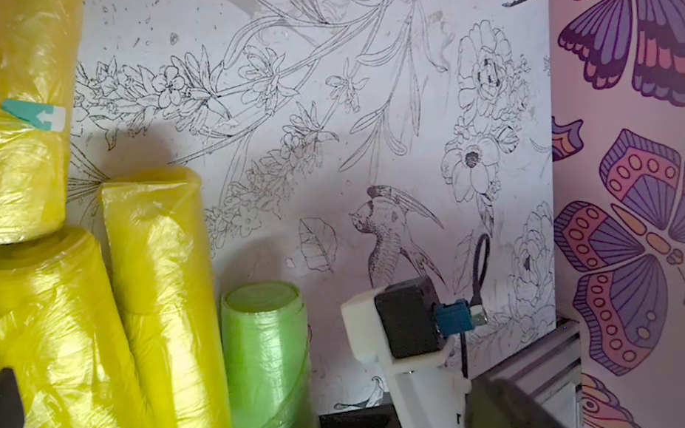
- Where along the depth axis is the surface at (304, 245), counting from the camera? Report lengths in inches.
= 14.3
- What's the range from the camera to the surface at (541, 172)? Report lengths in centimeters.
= 61.7
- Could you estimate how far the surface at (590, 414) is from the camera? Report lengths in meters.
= 0.724
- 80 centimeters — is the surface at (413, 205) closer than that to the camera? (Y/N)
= Y.
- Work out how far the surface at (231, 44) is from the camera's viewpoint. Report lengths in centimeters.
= 29.8
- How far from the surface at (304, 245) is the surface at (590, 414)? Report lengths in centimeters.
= 52.1
